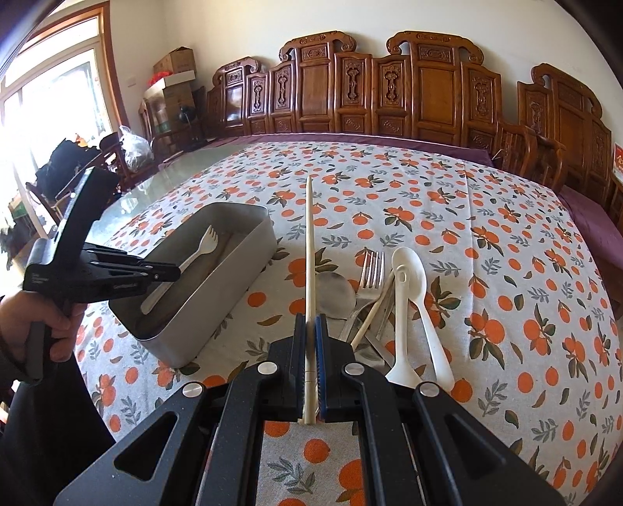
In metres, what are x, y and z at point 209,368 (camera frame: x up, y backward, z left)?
(-0.098, -0.193, 0.094)

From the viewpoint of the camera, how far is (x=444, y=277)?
23.7 centimetres

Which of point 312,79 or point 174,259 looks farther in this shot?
point 312,79

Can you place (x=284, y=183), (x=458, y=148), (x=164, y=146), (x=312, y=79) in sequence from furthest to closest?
(x=164, y=146), (x=312, y=79), (x=458, y=148), (x=284, y=183)

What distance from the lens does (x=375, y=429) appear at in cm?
5.1

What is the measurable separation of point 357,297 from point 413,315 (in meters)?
0.06

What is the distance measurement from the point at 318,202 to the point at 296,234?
0.09 meters

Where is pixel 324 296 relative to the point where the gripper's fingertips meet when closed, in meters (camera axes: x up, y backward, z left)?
(0.004, -0.102, -0.012)

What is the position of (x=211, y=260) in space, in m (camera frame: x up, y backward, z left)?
(0.002, -0.307, 0.134)

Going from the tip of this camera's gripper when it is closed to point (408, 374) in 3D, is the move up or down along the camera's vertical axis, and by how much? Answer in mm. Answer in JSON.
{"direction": "down", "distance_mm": 45}

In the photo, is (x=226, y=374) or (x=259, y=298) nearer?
(x=226, y=374)

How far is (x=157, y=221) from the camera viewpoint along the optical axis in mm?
445

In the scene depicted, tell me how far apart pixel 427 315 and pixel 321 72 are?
1.48 metres

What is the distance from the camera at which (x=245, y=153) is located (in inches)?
28.35

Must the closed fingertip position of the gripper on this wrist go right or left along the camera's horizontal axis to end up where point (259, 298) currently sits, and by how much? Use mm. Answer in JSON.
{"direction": "left", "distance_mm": 56}

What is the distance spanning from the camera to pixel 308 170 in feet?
1.65

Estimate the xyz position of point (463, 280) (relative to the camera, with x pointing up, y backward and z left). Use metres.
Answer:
(-0.020, -0.229, -0.172)

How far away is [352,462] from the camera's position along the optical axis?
12.4 centimetres

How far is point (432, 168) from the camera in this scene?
0.46 metres

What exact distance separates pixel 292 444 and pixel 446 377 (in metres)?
0.13

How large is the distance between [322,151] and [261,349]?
558 mm

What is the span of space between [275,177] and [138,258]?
1.155 feet

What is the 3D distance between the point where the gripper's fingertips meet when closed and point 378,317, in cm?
10.7

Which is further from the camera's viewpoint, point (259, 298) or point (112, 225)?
point (112, 225)

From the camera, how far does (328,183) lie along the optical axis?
1.454 feet

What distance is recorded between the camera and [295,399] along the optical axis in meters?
0.07

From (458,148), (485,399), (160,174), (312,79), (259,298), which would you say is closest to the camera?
(485,399)
